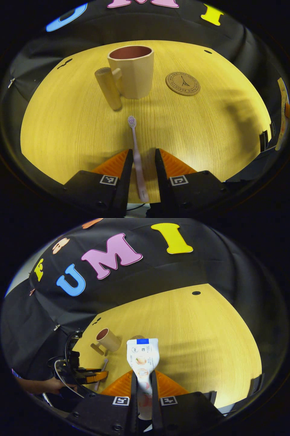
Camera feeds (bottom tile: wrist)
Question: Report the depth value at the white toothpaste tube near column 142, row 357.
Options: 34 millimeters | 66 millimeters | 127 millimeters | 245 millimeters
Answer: 127 millimeters

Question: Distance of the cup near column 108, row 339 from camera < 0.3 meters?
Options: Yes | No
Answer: No

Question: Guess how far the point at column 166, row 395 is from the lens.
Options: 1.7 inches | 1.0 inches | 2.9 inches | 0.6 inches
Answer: 2.9 inches

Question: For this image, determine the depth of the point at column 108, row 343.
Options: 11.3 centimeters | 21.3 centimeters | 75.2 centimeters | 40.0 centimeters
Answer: 40.0 centimeters

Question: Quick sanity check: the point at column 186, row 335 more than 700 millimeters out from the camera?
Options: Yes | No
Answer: No

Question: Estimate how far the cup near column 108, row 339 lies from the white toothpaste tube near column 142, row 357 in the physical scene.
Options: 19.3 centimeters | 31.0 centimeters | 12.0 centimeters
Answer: 31.0 centimeters

